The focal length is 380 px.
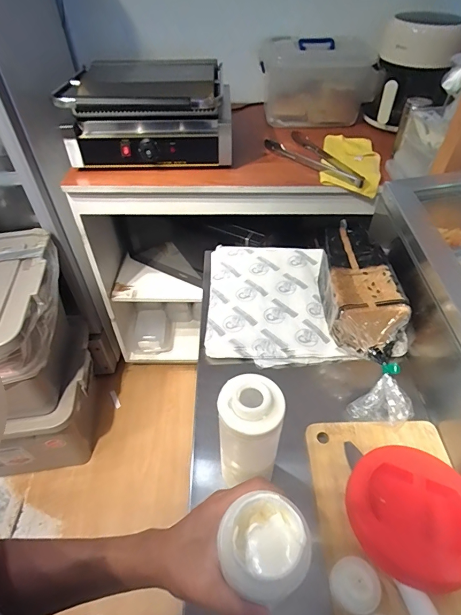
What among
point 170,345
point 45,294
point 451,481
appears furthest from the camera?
point 170,345

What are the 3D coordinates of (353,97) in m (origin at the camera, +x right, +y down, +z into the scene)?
(0.389, -0.664, 1.188)

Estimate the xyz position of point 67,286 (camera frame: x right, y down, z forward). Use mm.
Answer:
(-581, -75, 1338)

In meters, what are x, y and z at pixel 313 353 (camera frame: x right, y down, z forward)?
(0.150, 0.084, 0.681)

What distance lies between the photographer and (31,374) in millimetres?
974

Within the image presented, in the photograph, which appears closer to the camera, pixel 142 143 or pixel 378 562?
pixel 378 562

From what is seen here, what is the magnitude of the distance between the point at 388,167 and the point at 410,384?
0.641 m

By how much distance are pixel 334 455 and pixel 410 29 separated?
3.786 feet

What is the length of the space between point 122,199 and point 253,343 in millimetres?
583

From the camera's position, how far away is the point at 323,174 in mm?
993

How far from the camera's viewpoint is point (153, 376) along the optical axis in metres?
1.663

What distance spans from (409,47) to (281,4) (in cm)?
41.2

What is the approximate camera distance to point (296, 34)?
1231mm

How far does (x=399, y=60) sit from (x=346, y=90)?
0.534ft

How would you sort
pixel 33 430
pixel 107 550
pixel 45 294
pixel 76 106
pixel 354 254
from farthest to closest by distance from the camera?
pixel 33 430 → pixel 45 294 → pixel 76 106 → pixel 354 254 → pixel 107 550

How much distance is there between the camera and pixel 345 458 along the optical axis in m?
0.553

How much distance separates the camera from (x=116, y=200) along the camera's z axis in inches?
39.88

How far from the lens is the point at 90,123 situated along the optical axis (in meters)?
0.947

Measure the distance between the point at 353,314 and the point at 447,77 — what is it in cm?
62.9

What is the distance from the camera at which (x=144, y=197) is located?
100.8 centimetres

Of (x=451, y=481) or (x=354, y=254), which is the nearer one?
(x=451, y=481)

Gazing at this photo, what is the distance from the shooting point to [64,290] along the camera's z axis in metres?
1.358

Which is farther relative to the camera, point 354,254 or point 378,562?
point 354,254
